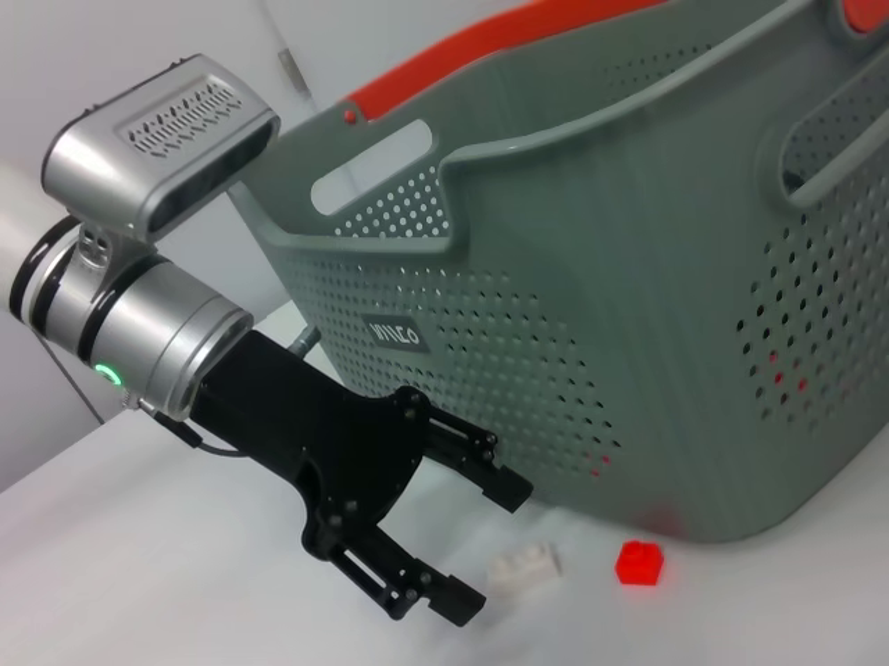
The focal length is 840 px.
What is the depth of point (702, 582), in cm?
34.8
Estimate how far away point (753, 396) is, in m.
0.321
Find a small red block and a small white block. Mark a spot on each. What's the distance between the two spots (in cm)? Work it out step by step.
Small red block: pixel (641, 562), depth ~ 36.0 cm
Small white block: pixel (517, 572), depth ~ 39.9 cm
Gap in the image plane ~ 5.2 cm
Depth gap = 39.9 - 36.0 = 3.9 cm
Straight-line distance = sqrt(gap in the image plane**2 + depth gap**2) = sqrt(5.2**2 + 3.9**2) = 6.5 cm
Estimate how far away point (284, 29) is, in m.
0.880
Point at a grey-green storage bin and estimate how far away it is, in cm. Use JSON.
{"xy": [634, 276], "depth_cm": 29.1}
